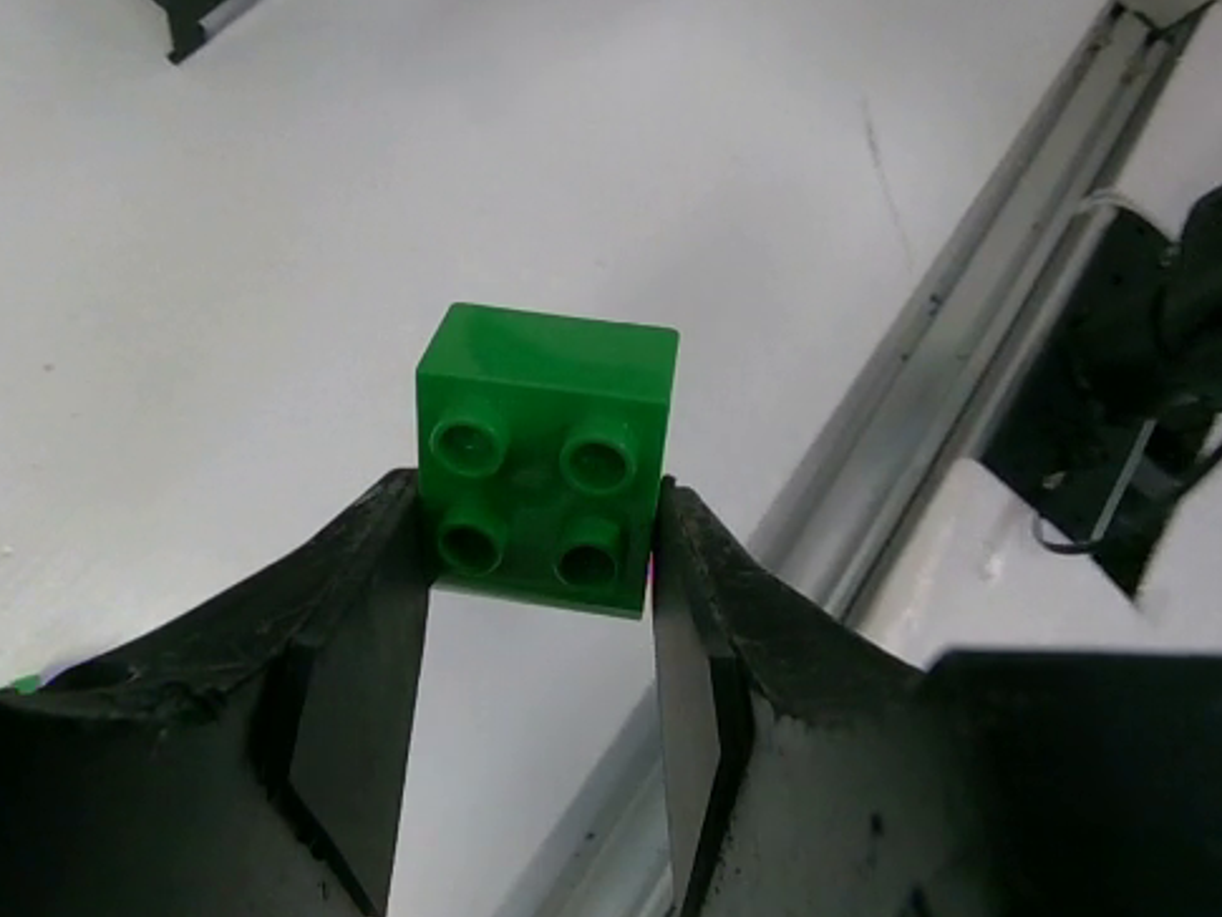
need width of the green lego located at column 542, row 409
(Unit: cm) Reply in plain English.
A grasp on the green lego located at column 542, row 409 requires a jaw opening of about 3.2 centimeters.
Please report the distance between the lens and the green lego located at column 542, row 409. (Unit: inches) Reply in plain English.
The camera is separated from the green lego located at column 542, row 409 by 4.9 inches.
